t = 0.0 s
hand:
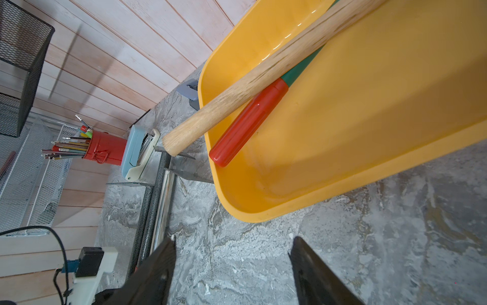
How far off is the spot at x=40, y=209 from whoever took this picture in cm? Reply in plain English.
Approximately 50.2cm.
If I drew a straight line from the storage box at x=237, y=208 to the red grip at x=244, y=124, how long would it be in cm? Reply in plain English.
Just about 8.3cm.
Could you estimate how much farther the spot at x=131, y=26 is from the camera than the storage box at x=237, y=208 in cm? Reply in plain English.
21.8cm behind.
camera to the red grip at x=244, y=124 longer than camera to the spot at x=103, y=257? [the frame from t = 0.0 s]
No.
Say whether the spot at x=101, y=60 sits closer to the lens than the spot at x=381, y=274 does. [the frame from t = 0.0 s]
No.
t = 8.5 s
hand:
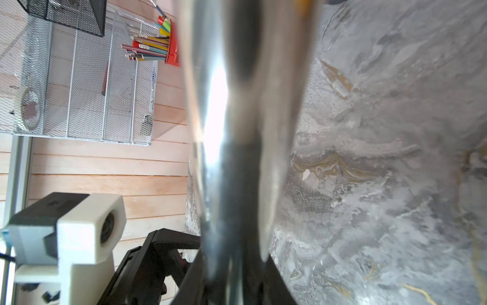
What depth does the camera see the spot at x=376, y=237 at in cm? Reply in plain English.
Somewhere near 12.8cm.
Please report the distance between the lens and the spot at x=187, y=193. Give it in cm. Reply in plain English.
60.3cm or so.
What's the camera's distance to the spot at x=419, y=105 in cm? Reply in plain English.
The spot at x=419, y=105 sits about 11.3cm away.
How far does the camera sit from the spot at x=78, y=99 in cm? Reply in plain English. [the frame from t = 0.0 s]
57.4cm, roughly.
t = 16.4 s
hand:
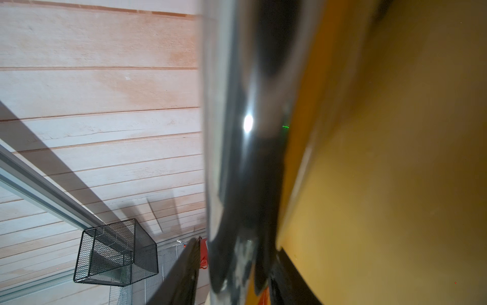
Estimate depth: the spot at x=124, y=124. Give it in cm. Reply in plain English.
Depth: 31.7cm.
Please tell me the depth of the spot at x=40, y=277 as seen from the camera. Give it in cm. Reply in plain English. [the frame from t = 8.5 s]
It's roughly 9.3cm from the lens.
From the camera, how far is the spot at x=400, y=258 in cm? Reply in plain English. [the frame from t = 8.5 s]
It's 11.6cm away.
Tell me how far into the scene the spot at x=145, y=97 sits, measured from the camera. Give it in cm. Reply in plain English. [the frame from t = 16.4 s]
It's about 29.1cm away.
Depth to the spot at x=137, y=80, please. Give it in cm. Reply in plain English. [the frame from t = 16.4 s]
Roughly 26.7cm from the viewpoint.
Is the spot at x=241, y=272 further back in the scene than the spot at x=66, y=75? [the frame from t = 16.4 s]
No.
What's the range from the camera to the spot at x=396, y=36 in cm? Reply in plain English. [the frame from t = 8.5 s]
About 12.5cm.
